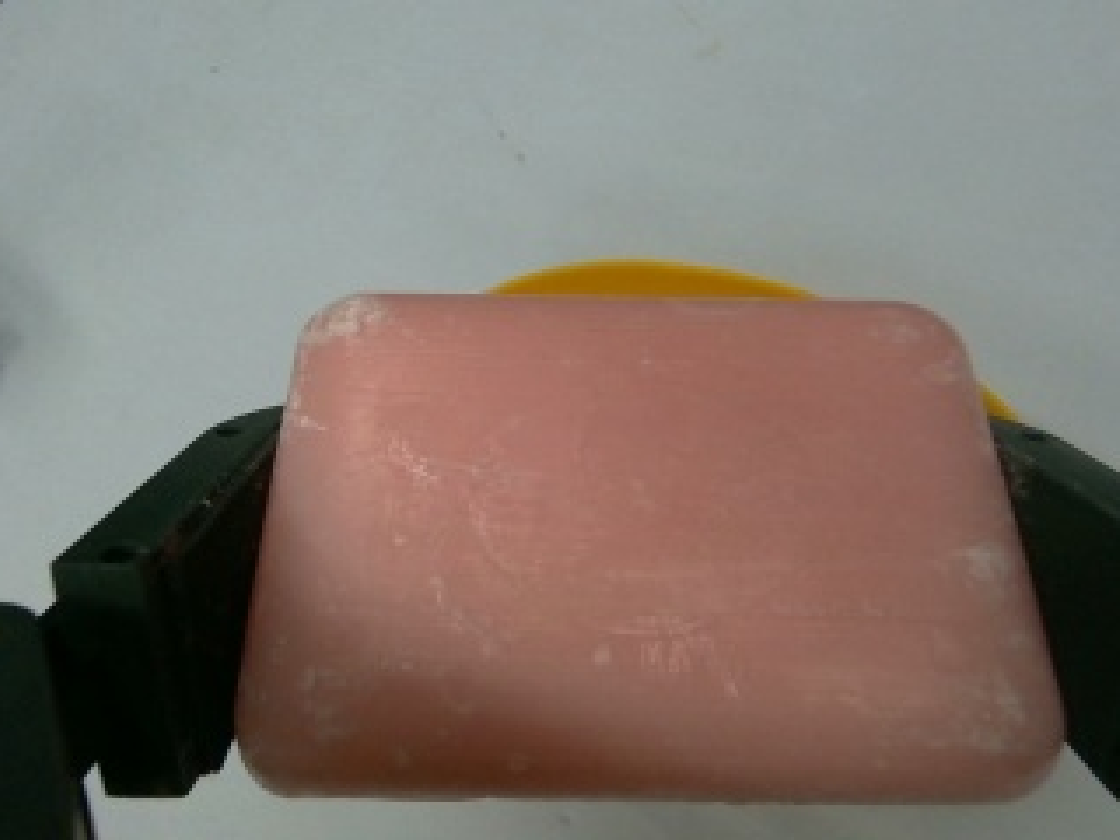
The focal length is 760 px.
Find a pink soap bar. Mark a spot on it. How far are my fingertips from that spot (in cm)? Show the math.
Where the fingertips would meet: at (615, 464), depth ≈ 11.2 cm
Pink soap bar: at (642, 568), depth ≈ 7.2 cm
Forward = object depth - fingertip depth = 7.2 - 11.2 = -4.0 cm
Right of the fingertips ≈ -0.1 cm
Down from the fingertips ≈ 0.8 cm
Distance = sqrt(forward^2 + right^2 + down^2) = sqrt((-4.0)^2 + (-0.1)^2 + 0.8^2) = 4.1 cm
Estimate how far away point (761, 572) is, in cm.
7.2
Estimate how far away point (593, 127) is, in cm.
24.8
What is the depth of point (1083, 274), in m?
0.19
